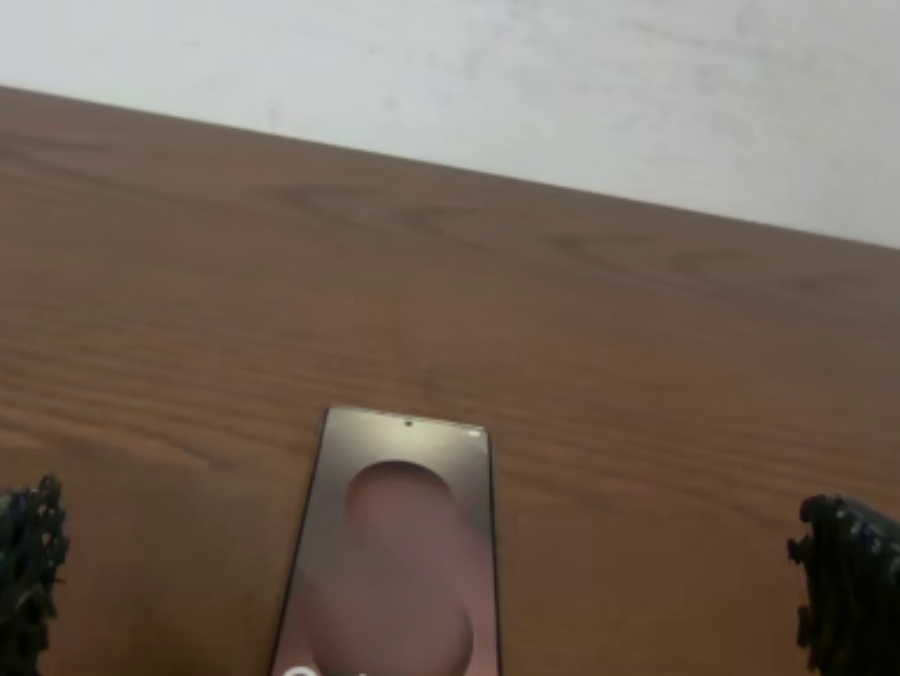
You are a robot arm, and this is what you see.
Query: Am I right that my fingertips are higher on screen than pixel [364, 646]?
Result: Yes
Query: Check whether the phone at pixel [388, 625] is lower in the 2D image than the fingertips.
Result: Yes
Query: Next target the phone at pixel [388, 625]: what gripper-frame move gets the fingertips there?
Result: Left by 2.1 cm, down by 16.0 cm, forward by 11.4 cm
